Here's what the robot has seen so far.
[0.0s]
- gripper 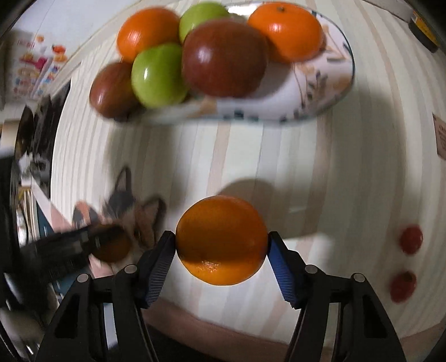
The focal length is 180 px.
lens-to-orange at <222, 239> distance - 90 mm
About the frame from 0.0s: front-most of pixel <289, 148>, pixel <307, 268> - Pixel <307, 268>
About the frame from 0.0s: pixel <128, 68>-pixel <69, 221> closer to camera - Pixel <128, 68>
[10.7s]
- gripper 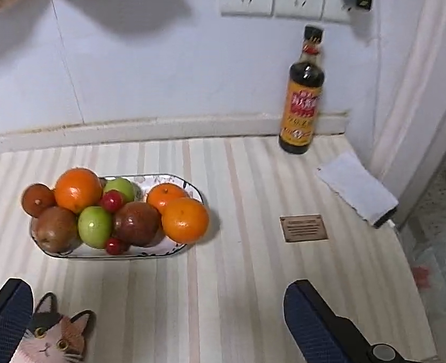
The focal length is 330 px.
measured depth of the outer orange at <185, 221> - 430 mm
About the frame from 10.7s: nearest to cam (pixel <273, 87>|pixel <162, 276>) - Pixel <162, 276>
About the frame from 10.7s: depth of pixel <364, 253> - 499 mm
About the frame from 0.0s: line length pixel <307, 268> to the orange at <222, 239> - 48 mm
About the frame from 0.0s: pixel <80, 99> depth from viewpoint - 278 mm
